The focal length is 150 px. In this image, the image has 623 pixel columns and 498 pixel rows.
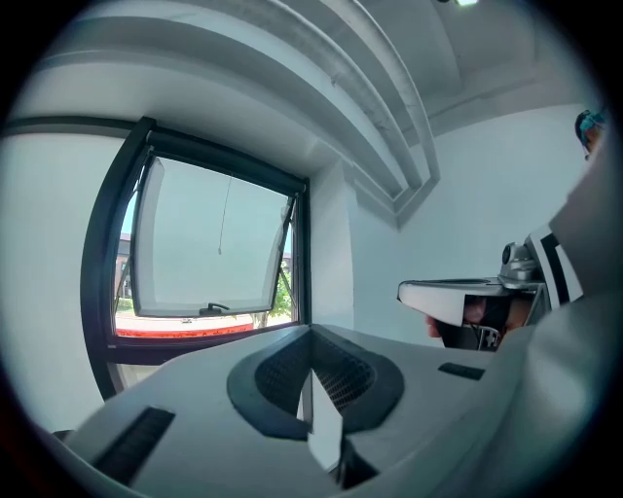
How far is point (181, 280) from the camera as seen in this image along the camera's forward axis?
60.8cm

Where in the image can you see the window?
(210, 243)

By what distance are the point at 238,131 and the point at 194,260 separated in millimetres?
667

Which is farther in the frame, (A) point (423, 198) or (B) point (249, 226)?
(A) point (423, 198)

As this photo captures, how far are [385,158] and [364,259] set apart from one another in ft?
2.968

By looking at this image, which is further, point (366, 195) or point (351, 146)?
point (366, 195)

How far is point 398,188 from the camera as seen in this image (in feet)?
4.575

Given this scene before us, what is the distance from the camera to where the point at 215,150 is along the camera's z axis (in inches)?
20.97

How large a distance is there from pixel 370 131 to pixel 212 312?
1.465 m

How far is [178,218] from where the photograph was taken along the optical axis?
56.6cm

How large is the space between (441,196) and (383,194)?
62.4 cm

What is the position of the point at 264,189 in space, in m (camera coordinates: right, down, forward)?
(-0.290, -0.355, 0.836)

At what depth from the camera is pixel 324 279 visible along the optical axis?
2.362ft

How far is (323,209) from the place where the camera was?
0.791 metres

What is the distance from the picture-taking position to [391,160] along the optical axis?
1024mm

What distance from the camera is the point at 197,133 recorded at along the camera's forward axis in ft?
1.593

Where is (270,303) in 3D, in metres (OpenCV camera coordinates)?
(-0.289, 0.388, 0.957)

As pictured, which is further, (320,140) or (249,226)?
(249,226)
